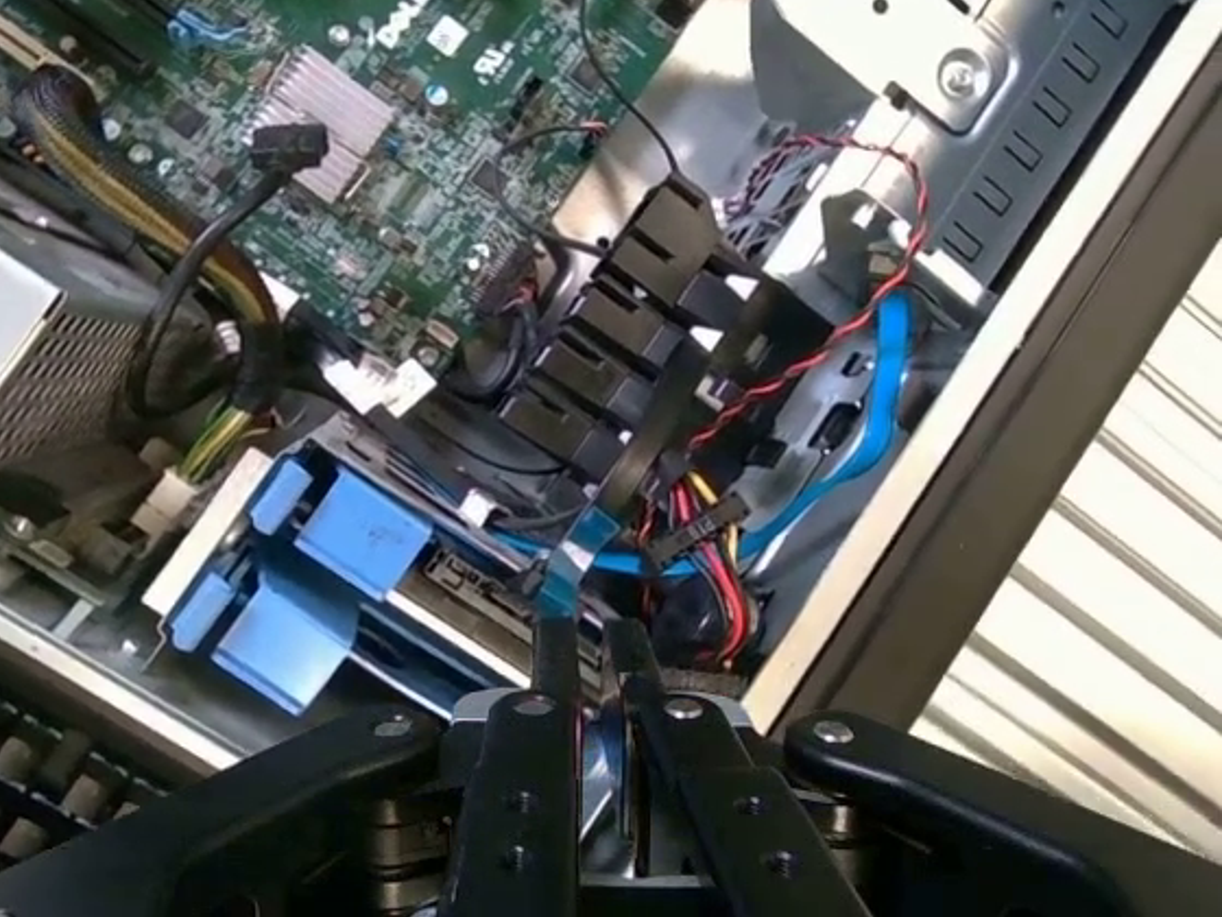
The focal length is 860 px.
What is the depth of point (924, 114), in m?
0.286
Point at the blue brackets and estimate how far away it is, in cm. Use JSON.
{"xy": [324, 555], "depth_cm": 20.3}
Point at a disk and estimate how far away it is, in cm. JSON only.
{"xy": [454, 610], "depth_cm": 21.4}
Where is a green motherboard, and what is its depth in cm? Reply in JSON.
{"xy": [352, 3], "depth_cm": 33.6}
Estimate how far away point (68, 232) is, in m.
0.288
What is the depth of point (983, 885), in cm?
8.7
